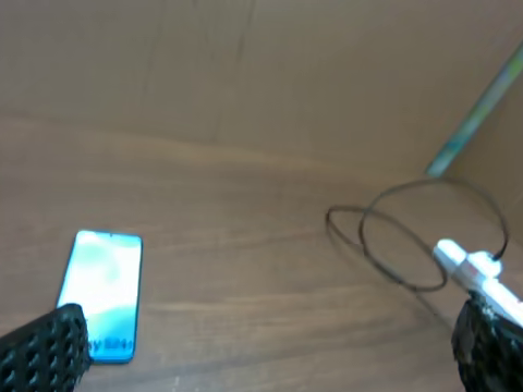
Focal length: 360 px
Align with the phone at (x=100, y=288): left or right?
left
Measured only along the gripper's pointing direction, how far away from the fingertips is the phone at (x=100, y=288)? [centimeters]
21.1
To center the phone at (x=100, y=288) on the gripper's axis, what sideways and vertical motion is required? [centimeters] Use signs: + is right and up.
-16.2, -17.0
